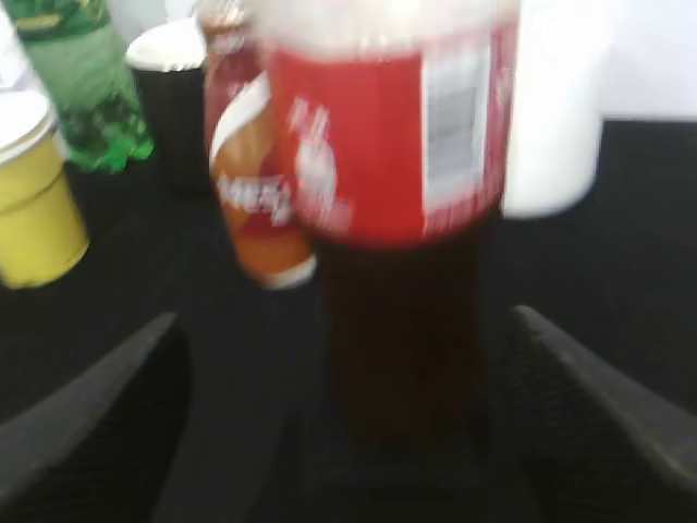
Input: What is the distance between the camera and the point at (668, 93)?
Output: 37.3 cm
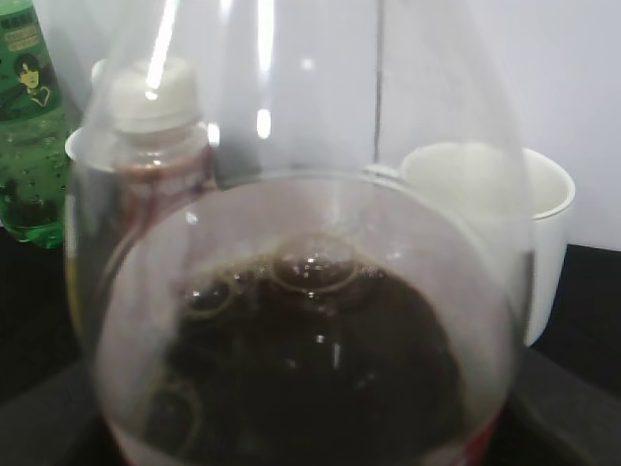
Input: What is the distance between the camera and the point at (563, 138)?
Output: 31.5 cm
